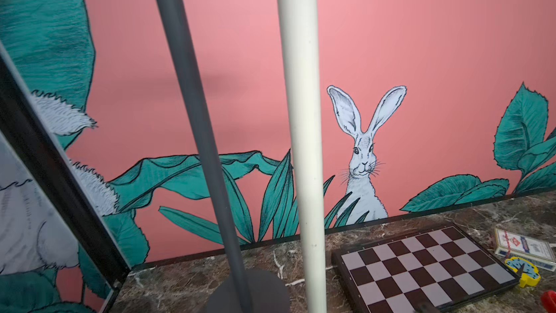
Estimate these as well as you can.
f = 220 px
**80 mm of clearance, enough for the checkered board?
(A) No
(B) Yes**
A

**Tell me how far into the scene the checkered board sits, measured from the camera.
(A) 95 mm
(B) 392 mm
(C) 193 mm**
B

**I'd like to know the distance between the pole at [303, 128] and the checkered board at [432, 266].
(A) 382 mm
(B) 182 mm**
A

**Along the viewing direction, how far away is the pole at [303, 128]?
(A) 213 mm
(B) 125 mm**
B

